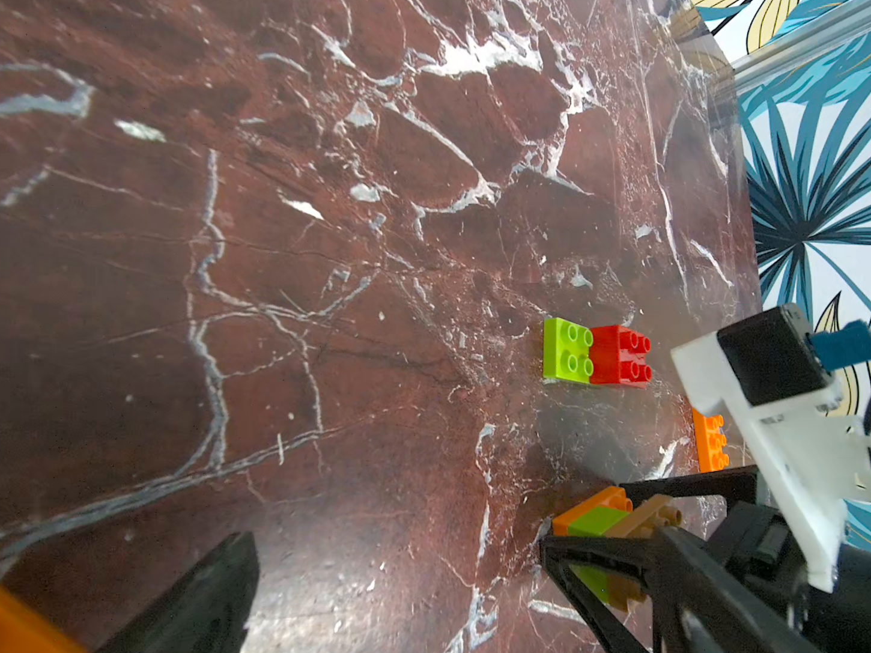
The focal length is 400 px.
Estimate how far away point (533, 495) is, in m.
0.210
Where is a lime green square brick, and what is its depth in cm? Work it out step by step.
Position in the image: (566, 338)
Edge pixels: (568, 380), (569, 322)
Span in pixels = sqrt((569 - 568)^2 + (380 - 322)^2) = 58 px
True span ≈ 3.0 cm
Depth = focal length * true span / span in pixels = 400 * 3.0 / 58 = 20.7 cm
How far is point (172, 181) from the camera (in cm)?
12.2
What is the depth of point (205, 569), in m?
0.078
